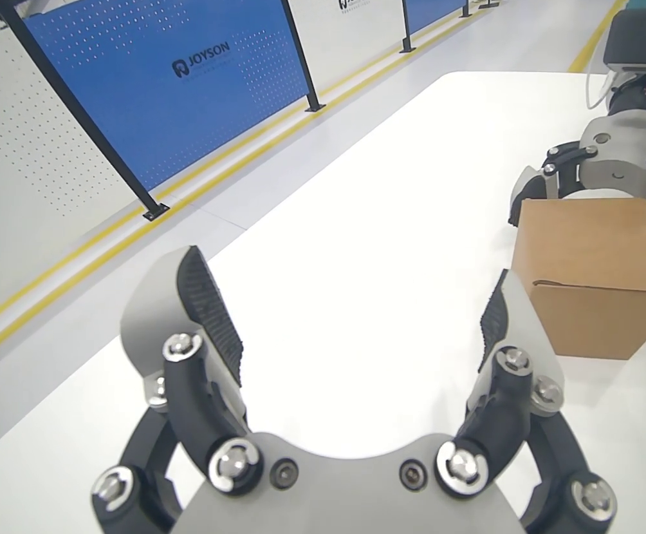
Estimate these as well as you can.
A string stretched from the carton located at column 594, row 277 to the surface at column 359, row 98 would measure two hundred fifty-eight centimetres.
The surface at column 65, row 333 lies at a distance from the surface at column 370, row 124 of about two hundred centimetres.
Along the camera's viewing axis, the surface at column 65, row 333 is one hundred forty-two centimetres out.
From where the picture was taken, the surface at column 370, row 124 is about one hundred ninety-eight centimetres away.
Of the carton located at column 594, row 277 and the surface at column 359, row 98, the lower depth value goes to the carton located at column 594, row 277.
